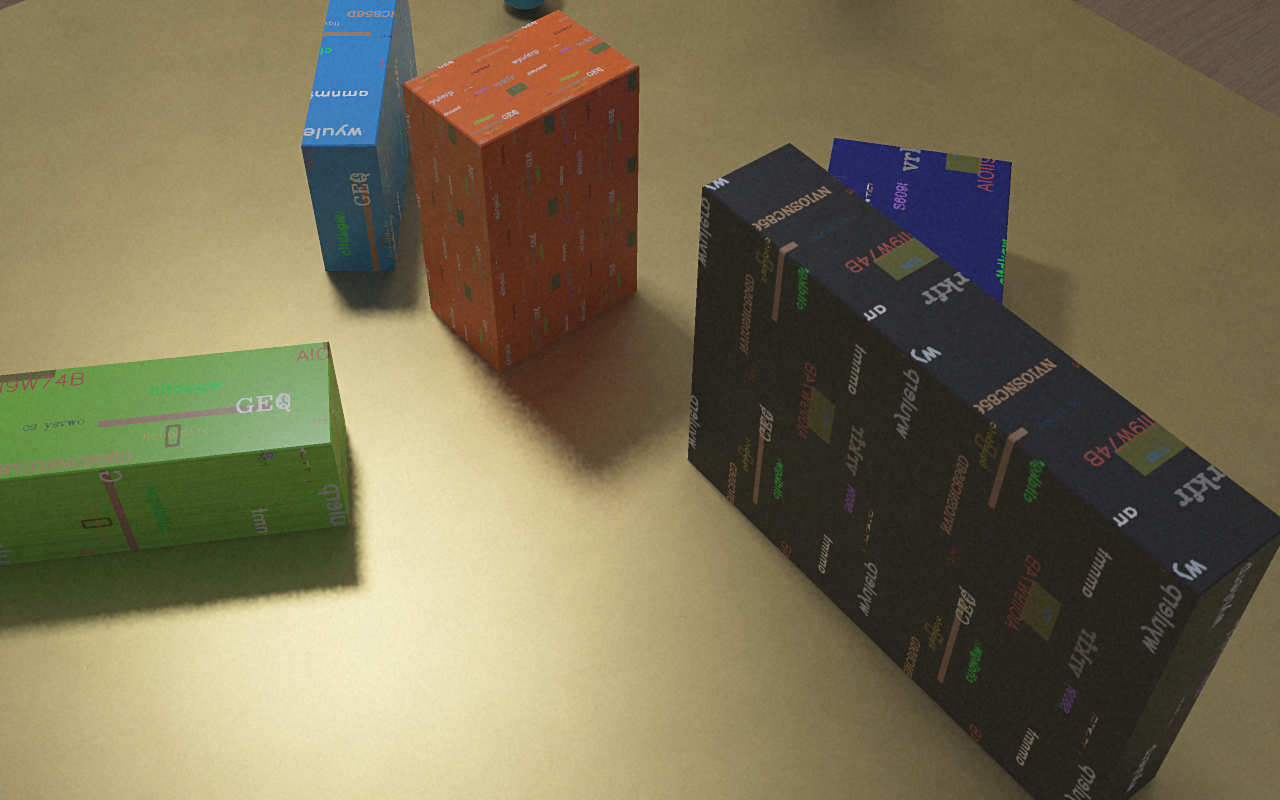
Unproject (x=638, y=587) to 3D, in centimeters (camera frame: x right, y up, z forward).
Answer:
(-0.1, -9.1, 74.2)

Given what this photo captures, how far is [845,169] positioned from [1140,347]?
0.192 meters

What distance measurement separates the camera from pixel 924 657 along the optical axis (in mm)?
690

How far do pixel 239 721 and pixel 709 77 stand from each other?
53.5cm

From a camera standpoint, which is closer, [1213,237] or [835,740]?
[835,740]

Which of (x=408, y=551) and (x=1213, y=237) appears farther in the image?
(x=1213, y=237)

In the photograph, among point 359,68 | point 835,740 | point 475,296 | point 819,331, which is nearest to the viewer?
point 819,331

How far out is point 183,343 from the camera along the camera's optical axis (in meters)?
0.848

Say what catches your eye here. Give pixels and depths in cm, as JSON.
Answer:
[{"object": "box", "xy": [962, 484], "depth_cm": 60.2}]

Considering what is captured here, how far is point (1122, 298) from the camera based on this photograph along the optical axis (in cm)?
88.0

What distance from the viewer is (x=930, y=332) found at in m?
0.600

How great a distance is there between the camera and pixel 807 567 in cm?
74.2

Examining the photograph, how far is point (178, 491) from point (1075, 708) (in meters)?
0.417

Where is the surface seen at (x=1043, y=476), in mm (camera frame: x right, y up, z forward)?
(147, -28, 558)

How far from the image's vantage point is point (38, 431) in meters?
0.721

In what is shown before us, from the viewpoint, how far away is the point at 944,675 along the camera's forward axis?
2.240 ft

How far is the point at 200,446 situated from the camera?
715 millimetres

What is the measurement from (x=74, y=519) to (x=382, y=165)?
252 mm
